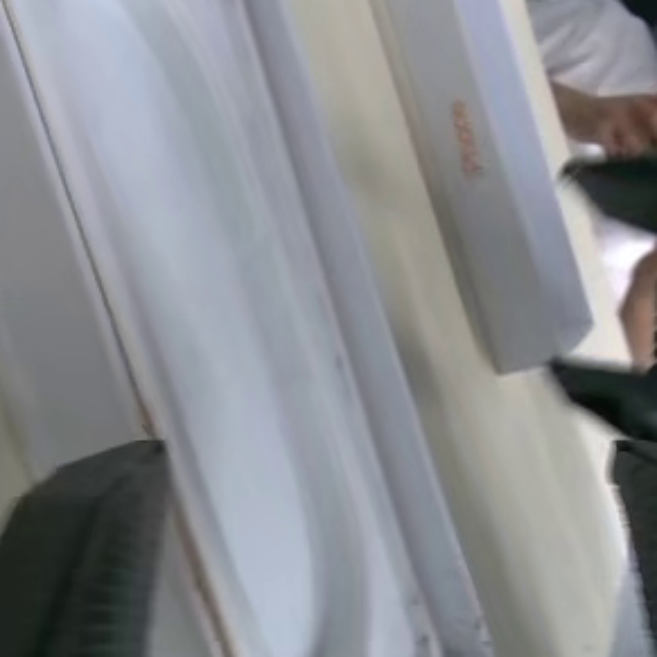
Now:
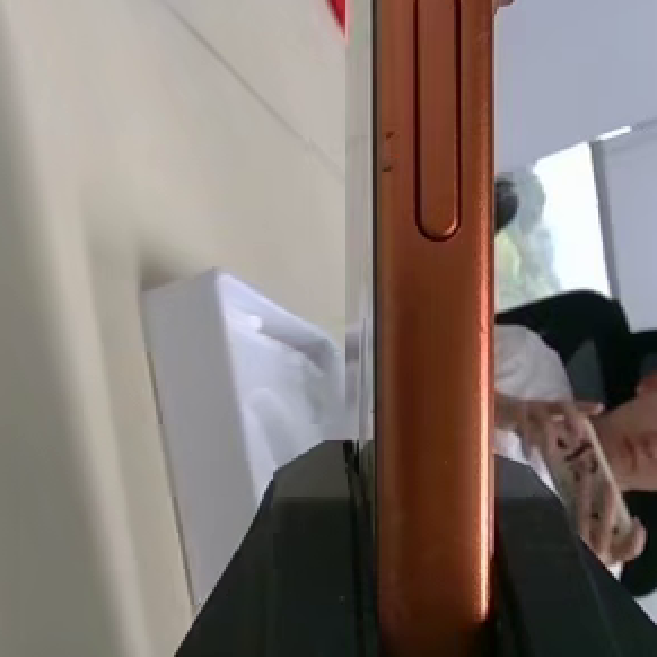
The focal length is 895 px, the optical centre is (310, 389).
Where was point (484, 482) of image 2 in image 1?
moved
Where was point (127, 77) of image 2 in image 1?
out of view
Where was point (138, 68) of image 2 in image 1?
out of view
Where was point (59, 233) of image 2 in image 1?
out of view
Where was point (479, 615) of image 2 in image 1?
on the gripper
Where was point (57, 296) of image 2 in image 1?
out of view
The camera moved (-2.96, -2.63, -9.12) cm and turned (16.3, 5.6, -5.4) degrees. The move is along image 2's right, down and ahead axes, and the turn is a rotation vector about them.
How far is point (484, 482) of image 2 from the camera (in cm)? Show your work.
Same point in image 1: it moved, so can't triangulate
Depth: about 6.5 cm
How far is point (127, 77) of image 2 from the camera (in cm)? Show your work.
Same point in image 1: out of view, so can't triangulate
Depth: about 25.0 cm
